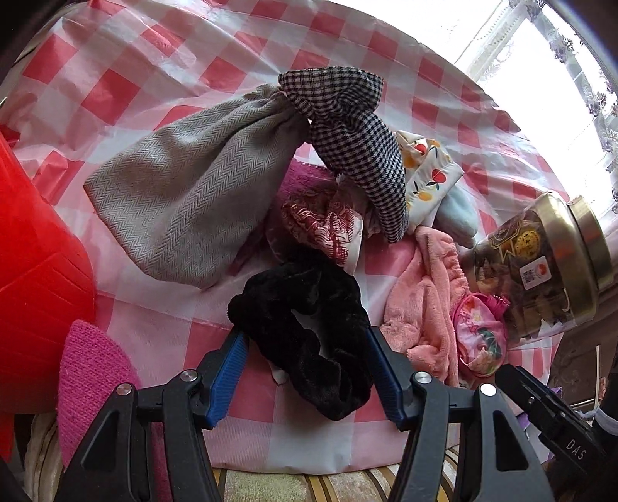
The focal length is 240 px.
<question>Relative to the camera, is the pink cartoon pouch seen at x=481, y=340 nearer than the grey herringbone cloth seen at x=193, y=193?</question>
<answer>no</answer>
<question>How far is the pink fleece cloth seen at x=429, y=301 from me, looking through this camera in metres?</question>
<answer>0.154 m</answer>
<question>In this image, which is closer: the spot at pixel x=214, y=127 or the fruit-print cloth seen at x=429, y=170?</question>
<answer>the spot at pixel x=214, y=127</answer>
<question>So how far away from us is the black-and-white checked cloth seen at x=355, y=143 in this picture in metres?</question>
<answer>0.115 m</answer>
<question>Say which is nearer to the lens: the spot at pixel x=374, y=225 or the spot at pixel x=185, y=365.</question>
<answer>the spot at pixel x=185, y=365</answer>
